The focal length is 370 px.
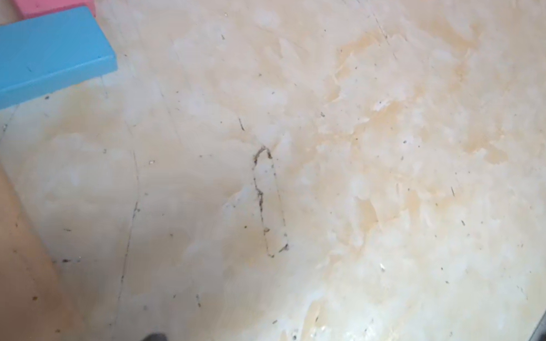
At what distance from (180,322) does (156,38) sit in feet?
0.453

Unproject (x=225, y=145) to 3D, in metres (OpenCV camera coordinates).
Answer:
(-0.024, -0.013, 0.215)

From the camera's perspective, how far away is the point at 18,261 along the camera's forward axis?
0.167 metres

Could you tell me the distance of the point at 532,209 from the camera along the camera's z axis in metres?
0.271

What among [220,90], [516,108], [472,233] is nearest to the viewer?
[220,90]

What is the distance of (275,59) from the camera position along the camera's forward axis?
23.7 centimetres

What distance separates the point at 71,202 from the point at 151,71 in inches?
2.79

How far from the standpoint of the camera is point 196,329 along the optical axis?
190 millimetres

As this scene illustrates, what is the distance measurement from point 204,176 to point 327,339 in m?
0.104

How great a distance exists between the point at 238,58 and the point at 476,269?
0.205 metres

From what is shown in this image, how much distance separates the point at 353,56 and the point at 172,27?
0.382 feet

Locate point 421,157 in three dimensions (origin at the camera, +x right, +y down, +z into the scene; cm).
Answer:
(10.6, -0.9, 25.1)

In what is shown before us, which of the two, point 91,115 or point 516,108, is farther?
point 516,108

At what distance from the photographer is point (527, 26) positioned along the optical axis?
1.088ft

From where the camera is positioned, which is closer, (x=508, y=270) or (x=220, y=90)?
(x=220, y=90)

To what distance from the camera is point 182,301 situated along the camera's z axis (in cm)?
19.1

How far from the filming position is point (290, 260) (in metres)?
0.209

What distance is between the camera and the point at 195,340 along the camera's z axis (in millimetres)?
188

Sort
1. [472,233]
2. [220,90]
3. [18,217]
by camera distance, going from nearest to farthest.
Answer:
[18,217]
[220,90]
[472,233]

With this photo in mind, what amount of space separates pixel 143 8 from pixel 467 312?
0.859 feet

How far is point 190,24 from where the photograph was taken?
0.743 ft

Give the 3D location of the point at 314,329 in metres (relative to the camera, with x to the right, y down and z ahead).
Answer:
(0.024, 0.078, 0.203)

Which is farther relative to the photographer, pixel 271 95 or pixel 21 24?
pixel 271 95
